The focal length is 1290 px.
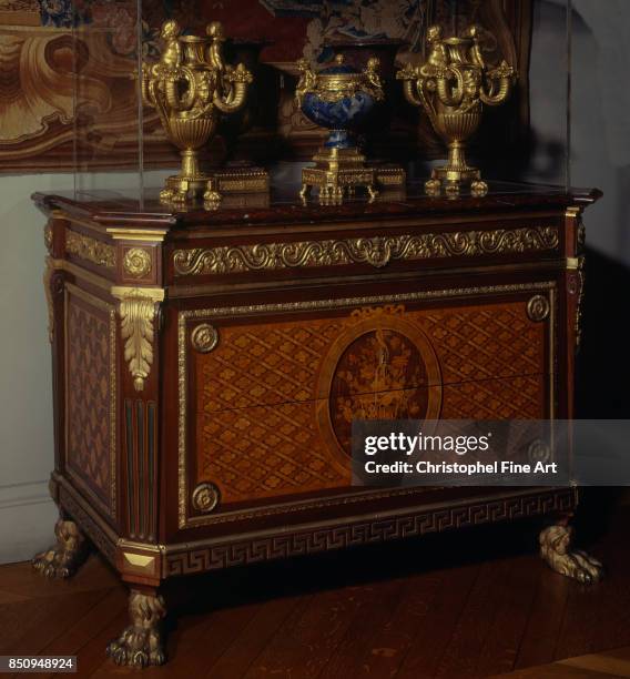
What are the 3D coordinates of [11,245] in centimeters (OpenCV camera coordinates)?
(-92, -28, 391)

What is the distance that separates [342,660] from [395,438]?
637 mm

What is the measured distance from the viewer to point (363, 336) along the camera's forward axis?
354 centimetres

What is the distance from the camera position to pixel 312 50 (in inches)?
161

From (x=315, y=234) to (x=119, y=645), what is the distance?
3.92 feet

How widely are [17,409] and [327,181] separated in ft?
4.01

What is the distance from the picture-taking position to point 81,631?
3.54m

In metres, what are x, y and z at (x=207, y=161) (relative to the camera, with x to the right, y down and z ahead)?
(-0.32, -0.52, 3.80)

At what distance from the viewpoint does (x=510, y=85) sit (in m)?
3.81

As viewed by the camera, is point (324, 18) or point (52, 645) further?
point (324, 18)

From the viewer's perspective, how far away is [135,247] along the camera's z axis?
10.6 feet

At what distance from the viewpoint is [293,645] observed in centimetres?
346

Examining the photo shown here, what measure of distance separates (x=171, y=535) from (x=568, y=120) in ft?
5.75

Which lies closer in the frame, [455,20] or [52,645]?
[52,645]

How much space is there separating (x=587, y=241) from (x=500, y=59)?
1074 millimetres

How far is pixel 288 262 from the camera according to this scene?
3.39 meters

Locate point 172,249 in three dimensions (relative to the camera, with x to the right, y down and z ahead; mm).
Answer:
(-357, -226, 3232)

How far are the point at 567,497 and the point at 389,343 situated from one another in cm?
81

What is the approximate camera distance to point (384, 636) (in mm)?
3508

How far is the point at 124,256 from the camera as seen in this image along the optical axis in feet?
10.7

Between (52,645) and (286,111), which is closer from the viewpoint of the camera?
(52,645)
